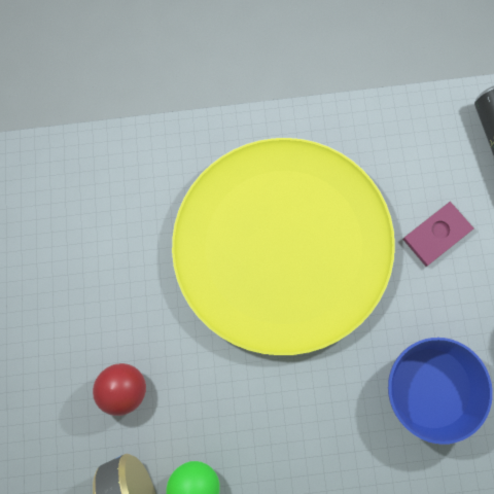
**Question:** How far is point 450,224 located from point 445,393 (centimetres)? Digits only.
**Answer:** 20

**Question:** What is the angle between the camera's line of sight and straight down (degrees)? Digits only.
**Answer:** 14

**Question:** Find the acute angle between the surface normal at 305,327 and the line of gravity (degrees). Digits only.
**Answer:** 21

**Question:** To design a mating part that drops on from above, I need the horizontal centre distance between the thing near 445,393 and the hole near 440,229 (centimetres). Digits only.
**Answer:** 19

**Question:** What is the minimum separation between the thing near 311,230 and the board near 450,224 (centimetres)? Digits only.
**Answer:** 2

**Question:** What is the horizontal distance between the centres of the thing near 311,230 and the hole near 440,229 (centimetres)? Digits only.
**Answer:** 19

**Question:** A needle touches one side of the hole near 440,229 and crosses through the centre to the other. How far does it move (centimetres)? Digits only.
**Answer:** 2

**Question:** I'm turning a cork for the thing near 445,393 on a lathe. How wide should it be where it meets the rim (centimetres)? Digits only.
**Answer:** 11

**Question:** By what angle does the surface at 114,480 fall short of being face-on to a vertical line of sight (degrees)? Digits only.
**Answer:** 35

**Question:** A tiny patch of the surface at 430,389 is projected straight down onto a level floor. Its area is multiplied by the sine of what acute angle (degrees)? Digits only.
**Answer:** 90

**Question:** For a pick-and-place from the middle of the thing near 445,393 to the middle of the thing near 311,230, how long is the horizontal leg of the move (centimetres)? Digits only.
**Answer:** 24

